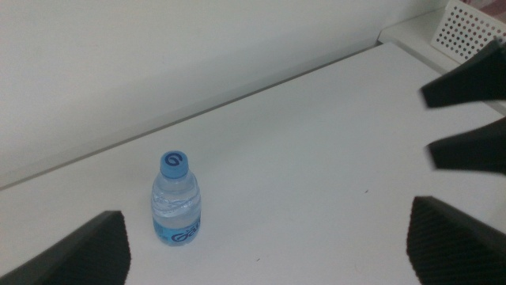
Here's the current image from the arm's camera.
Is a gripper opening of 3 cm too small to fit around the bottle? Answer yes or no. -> yes
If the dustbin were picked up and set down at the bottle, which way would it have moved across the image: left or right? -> left
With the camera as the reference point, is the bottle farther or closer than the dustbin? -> closer
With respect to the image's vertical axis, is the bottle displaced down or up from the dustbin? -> down
